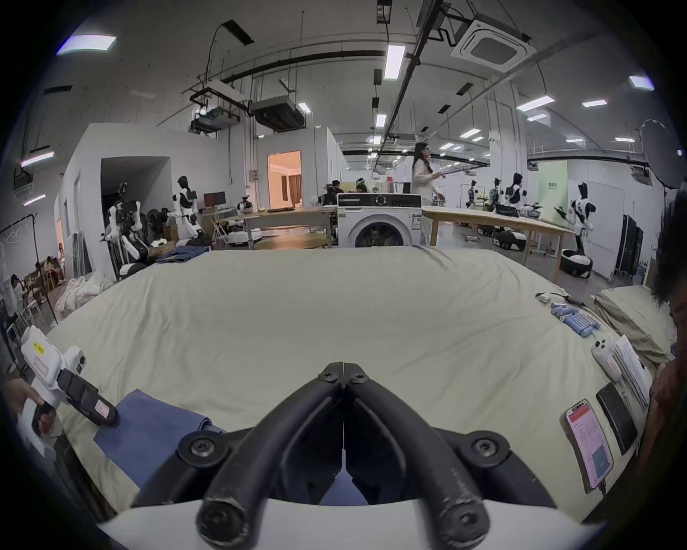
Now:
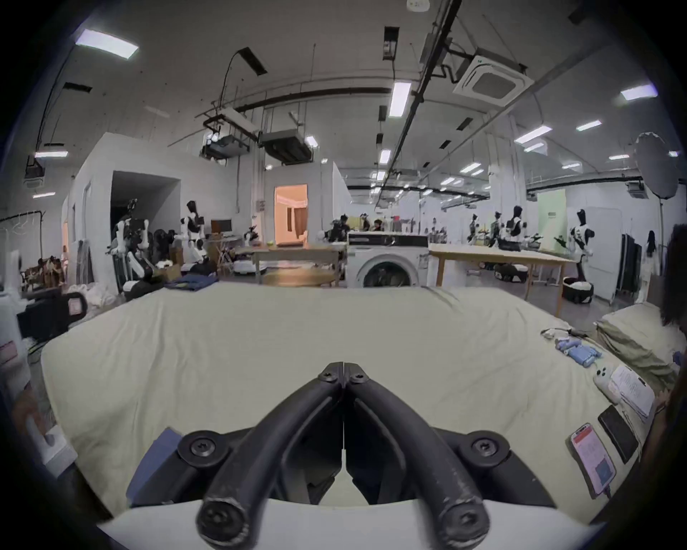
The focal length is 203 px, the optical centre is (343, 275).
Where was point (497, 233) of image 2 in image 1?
[496, 200]
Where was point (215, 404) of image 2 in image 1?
[190, 362]
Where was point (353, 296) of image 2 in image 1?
[342, 257]
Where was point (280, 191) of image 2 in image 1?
[273, 159]
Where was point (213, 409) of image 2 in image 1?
[188, 368]
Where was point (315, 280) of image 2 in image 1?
[308, 245]
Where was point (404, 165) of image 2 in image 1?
[401, 129]
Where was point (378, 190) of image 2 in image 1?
[375, 155]
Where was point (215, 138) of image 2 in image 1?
[203, 111]
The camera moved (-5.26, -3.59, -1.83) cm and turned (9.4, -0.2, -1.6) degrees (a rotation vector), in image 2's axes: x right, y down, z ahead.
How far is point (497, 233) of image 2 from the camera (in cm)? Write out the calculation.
In image 1: (496, 200)
Lens distortion: too large to triangulate
Depth by eye ≈ 417.9 cm
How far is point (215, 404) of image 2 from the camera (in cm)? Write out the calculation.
In image 1: (190, 362)
Lens distortion: too large to triangulate
Depth by eye ≈ 26.9 cm
